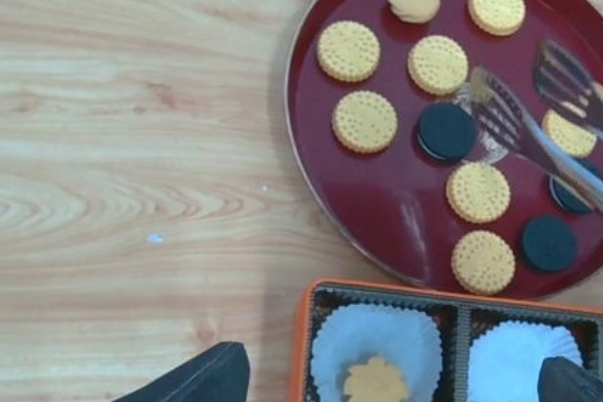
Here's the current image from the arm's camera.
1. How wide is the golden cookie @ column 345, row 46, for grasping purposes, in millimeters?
48
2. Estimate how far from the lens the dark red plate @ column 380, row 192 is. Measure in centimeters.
45.9
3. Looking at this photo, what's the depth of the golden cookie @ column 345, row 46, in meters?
0.466
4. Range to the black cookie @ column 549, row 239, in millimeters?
471
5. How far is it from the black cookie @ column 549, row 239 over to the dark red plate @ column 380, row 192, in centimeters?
13.3
